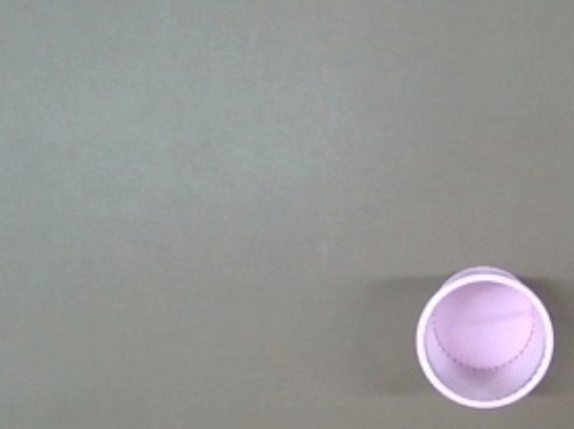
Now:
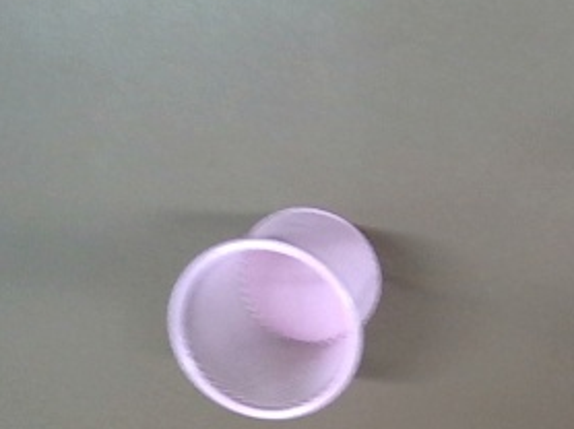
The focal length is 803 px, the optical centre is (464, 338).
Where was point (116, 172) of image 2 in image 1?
[337, 255]
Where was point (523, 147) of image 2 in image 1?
out of view
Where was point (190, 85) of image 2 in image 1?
[392, 187]
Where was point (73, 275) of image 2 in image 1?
[303, 337]
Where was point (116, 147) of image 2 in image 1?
[338, 237]
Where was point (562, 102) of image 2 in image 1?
out of view
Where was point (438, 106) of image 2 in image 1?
[571, 183]
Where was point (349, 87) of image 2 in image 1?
[507, 177]
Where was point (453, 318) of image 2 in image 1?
out of view
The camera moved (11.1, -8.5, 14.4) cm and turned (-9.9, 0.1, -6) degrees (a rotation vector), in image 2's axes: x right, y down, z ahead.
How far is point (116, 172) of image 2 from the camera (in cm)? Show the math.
Match in image 1: (337, 255)
Lens distortion: small
With the camera's turn undone = (337, 255) rotated by (9.9, -0.1, 6) degrees = (348, 97)
Parallax in x = 348 - 116 = 232 px
Pixels from centre = 348 - 464 = -116 px
Depth = (focal length × move right - pixels from centre × move ahead) / parallax = (803 × 11.1 - (-116) × 14.4) / 232 = (8913.3 - (-1670.4)) / 232 = 10583.7 / 232 = 45.6 cm
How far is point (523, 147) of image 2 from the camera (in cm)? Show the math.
Match in image 1: out of view, so can't triangulate
Estimated depth ≈ 44.1 cm
